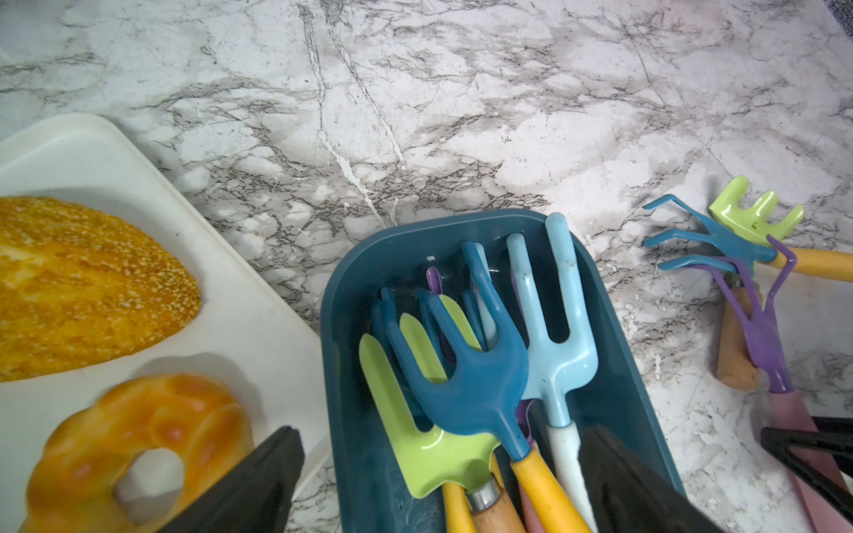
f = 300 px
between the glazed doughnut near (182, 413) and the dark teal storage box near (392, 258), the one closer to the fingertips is the dark teal storage box.
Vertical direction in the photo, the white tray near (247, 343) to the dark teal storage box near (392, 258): up.
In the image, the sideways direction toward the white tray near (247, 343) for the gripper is left.
